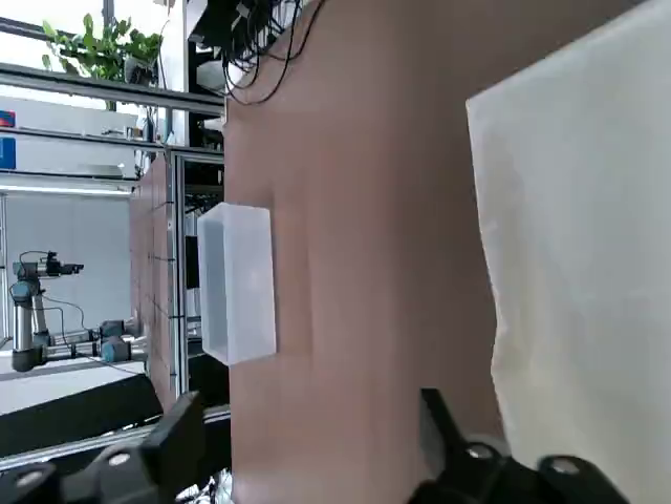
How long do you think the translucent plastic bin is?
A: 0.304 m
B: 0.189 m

A

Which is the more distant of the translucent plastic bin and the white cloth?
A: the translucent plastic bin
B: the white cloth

A

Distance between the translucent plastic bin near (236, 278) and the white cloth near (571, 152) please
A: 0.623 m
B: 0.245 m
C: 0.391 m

A

